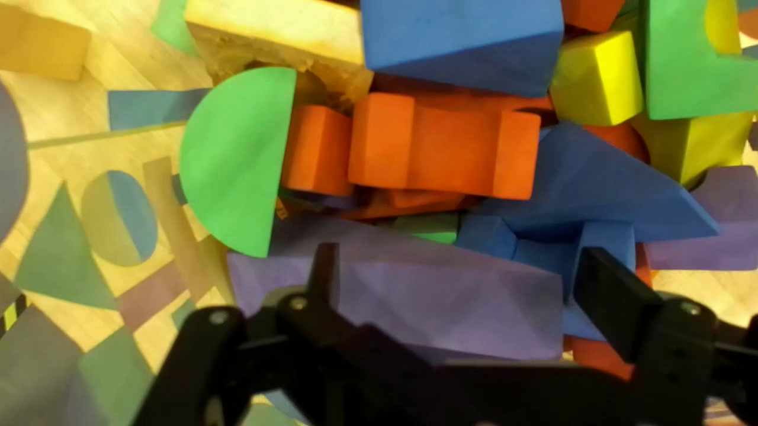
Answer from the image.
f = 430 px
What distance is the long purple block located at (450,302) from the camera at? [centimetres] I'd say 17.6 centimetres.
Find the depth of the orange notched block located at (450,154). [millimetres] Roughly 180 millimetres from the viewpoint.
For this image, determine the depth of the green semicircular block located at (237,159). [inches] 6.8 inches.
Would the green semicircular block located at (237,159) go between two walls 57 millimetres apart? yes
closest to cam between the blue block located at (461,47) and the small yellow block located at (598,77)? The blue block is in front.
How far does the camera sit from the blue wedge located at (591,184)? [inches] I'd estimate 7.5 inches.
